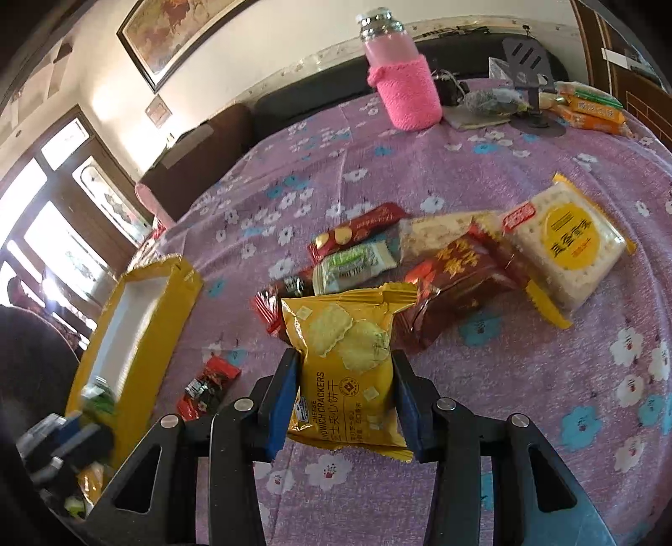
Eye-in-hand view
Is pixel x=322, y=378 nearer to the camera than pixel x=184, y=415, or the other way round? Tell me briefly.
The nearer one is pixel x=322, y=378.

Need depth of pixel x=440, y=143 from the camera. I need it in centimeters. A rough figure will do. Tell me briefly.
Close to 24 cm.

closer one? pixel x=251, y=97 / pixel x=493, y=248
Tell me briefly.
That would be pixel x=493, y=248.

I need to know: is pixel x=449, y=336 over 7 cm from the camera?
yes

Along the viewing direction, how far away is pixel x=437, y=244, in centimeters? A rough figure will do. Tell me briefly.
The depth is 16 cm.

Tell me how far it is between pixel x=449, y=336 and pixel x=184, y=415. I need it in centimeters. A rough figure will do. Tell me briefly.
Approximately 19 cm.

Give an estimate of the distance between pixel x=440, y=143 and pixel x=437, y=244. I need it in centimeters. A rough figure will do. Tell me briefly.
Roughly 17 cm.

